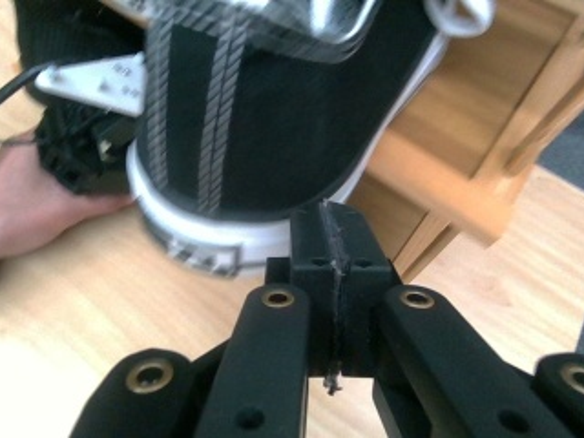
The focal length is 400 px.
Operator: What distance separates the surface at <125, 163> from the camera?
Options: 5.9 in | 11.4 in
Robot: 11.4 in
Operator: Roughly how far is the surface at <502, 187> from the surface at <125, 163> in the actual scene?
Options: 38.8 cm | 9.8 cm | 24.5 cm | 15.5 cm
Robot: 24.5 cm
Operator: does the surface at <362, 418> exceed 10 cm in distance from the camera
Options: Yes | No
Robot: Yes
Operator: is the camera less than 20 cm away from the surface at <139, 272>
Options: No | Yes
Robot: No
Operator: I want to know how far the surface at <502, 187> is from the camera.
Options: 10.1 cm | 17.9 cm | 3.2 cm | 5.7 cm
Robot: 17.9 cm
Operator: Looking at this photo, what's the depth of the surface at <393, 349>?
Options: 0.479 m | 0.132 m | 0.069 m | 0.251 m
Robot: 0.069 m
